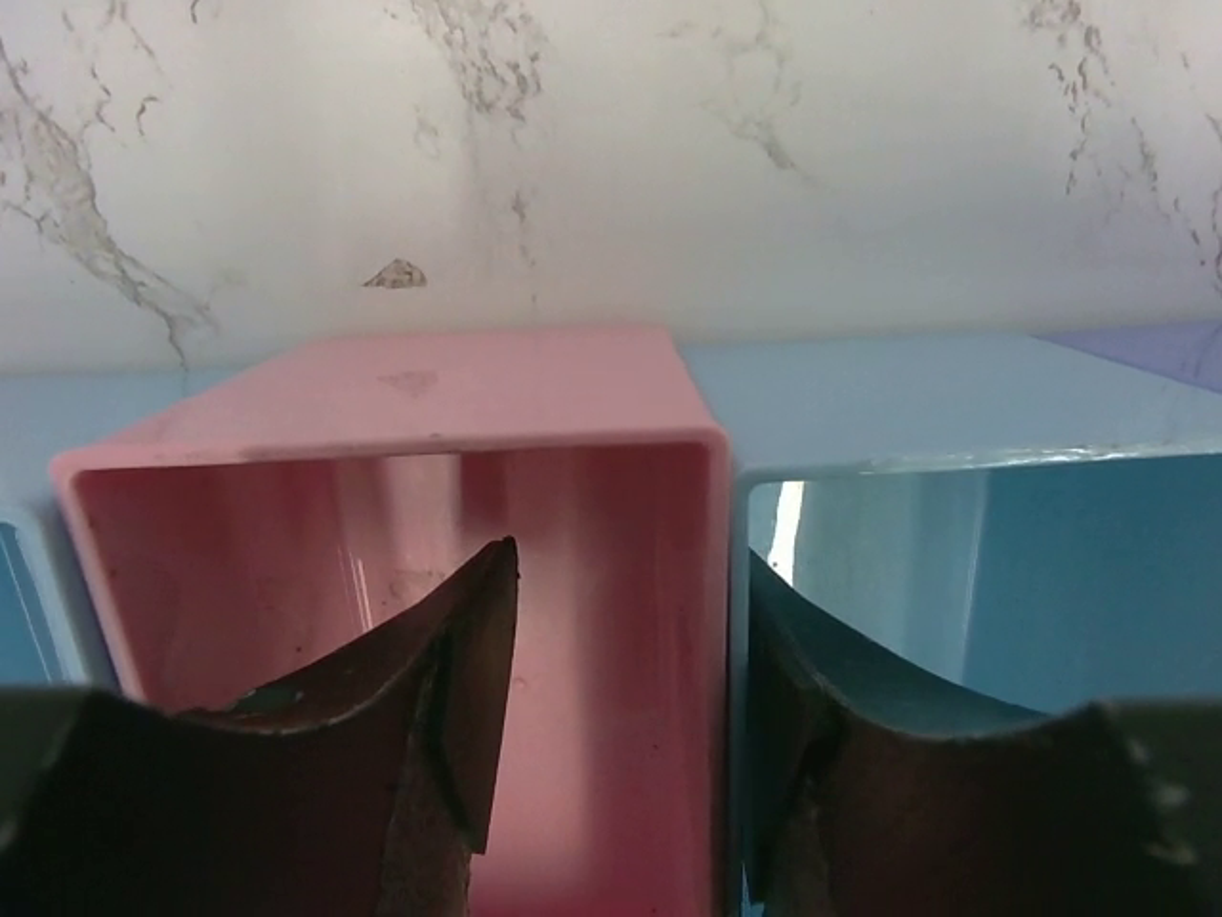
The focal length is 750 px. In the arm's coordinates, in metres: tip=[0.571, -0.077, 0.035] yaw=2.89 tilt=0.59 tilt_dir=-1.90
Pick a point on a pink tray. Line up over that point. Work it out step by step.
Pink tray: at (281, 511)
Spot straight below the gripper: (611, 533)
Offset right in the picture ≈ -0.058 m
Offset up in the picture ≈ 0.015 m
Picture right, in the arm's axes = (cos(yaw), sin(yaw)) = (cos(2.89), sin(2.89)) = (-0.969, 0.249)
Picture up, in the arm's axes = (-sin(yaw), cos(yaw)) = (-0.249, -0.969)
Move = offset right × picture right + offset up × picture up = -0.058 × (-0.969, 0.249) + 0.015 × (-0.249, -0.969) = (0.052, -0.029) m
Goal = tip + move = (0.571, -0.077) + (0.052, -0.029) = (0.623, -0.106) m
Distance to move = √(0.052² + (-0.029)²) = 0.060 m
Lined up before the move (within 0.02 m)? 0.060 ≥ 0.02, so no
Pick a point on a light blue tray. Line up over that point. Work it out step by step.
Light blue tray: at (52, 415)
Spot straight below the gripper: (611, 533)
Offset right in the picture ≈ -0.092 m
Offset up in the picture ≈ 0.033 m
Picture right, in the arm's axes = (cos(yaw), sin(yaw)) = (cos(2.89), sin(2.89)) = (-0.969, 0.249)
Picture up, in the arm's axes = (-sin(yaw), cos(yaw)) = (-0.249, -0.969)
Move = offset right × picture right + offset up × picture up = -0.092 × (-0.969, 0.249) + 0.033 × (-0.249, -0.969) = (0.081, -0.055) m
Goal = tip + move = (0.571, -0.077) + (0.081, -0.055) = (0.652, -0.132) m
Distance to move = √(0.081² + (-0.055)²) = 0.098 m
Lined up before the move (within 0.02 m)? 0.098 ≥ 0.02, so no
